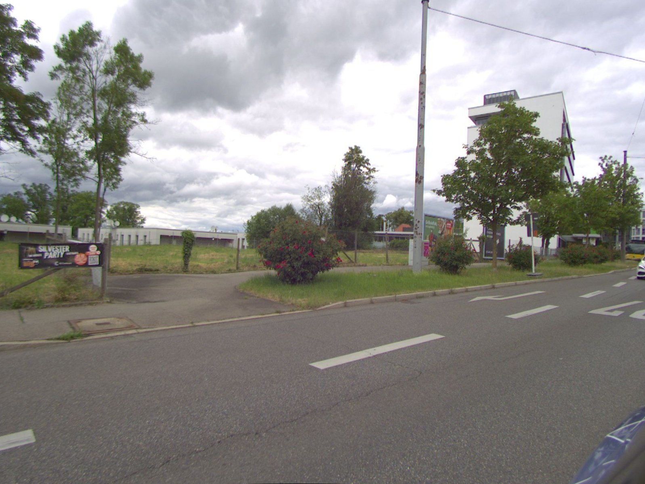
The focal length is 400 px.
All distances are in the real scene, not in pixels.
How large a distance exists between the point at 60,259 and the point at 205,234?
51.0 m

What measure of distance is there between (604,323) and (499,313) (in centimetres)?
192

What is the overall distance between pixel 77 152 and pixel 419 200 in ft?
94.4

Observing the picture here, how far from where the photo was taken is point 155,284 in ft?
37.0

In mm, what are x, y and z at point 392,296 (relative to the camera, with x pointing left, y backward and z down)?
(-1885, -11025, 1418)

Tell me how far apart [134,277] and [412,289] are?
28.9 ft

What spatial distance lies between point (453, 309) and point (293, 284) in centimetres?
450

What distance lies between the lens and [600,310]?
408 inches

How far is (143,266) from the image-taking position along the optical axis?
13683 millimetres

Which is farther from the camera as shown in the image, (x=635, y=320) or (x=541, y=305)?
(x=541, y=305)

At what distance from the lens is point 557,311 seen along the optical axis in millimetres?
9858

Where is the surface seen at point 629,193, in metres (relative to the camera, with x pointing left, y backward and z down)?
(-28.92, -39.66, -4.41)

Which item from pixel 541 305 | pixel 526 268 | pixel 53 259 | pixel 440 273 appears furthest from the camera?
pixel 526 268

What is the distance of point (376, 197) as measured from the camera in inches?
2342

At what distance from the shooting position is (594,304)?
11550 mm

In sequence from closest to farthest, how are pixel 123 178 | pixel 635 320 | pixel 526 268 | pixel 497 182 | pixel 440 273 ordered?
1. pixel 635 320
2. pixel 440 273
3. pixel 497 182
4. pixel 526 268
5. pixel 123 178

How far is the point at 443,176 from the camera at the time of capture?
916 inches

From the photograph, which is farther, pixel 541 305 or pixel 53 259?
pixel 541 305

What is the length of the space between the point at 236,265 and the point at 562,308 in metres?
11.8

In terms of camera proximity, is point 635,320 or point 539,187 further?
point 539,187

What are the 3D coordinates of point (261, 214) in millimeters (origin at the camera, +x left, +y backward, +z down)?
(7750, -50484, -3370)

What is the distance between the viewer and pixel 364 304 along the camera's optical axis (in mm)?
10056

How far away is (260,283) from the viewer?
11.6 m
